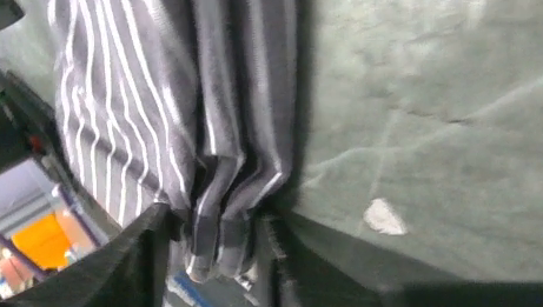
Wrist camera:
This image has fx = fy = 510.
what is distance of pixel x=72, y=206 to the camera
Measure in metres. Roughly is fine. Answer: ~0.51 m
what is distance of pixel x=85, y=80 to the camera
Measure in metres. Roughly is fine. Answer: ~0.16 m
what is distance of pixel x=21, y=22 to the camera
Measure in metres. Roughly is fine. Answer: ~0.30 m
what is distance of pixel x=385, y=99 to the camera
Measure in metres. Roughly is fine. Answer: ~0.09 m
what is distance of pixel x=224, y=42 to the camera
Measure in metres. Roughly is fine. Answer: ~0.10 m
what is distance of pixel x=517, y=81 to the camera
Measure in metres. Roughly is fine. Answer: ~0.07 m
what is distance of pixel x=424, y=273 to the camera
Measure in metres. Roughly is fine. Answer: ~0.11 m
